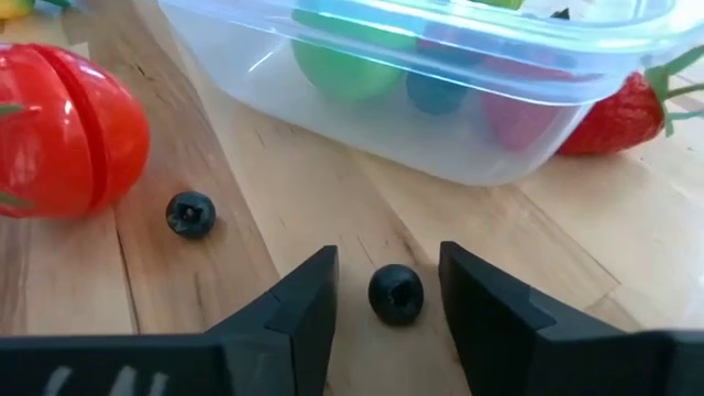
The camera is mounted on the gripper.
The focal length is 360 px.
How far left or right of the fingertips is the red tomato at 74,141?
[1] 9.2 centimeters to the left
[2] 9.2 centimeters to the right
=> [1]
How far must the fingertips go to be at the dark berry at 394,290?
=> 1.3 centimeters
